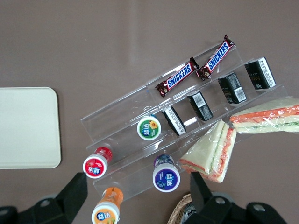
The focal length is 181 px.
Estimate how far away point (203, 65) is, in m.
0.519
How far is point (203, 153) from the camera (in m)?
0.373
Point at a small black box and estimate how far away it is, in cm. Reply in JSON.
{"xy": [173, 119], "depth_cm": 43.5}
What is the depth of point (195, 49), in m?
0.556
